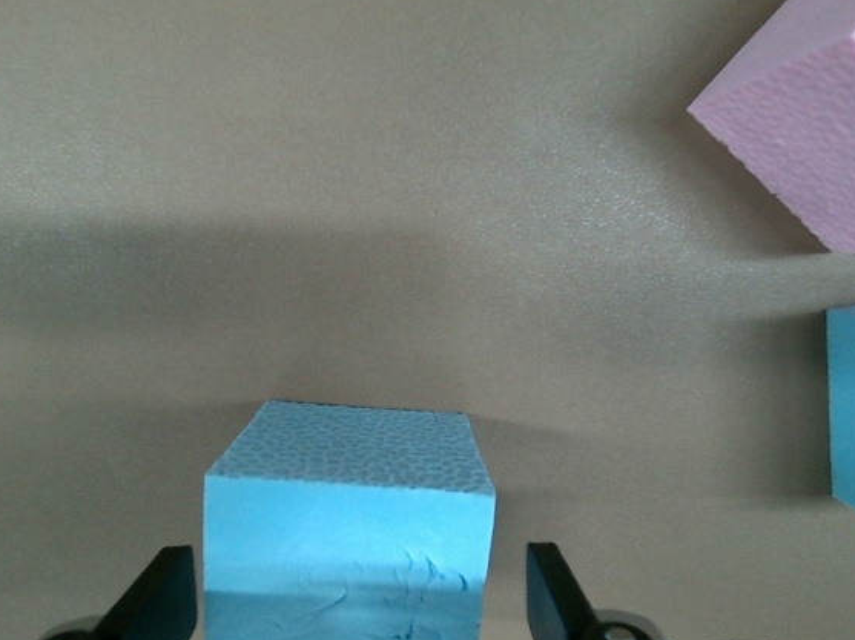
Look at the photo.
Say how far the tool tip is from the light blue cube. A rough figure will do. Reply in plain English.
Estimated at 43 mm.
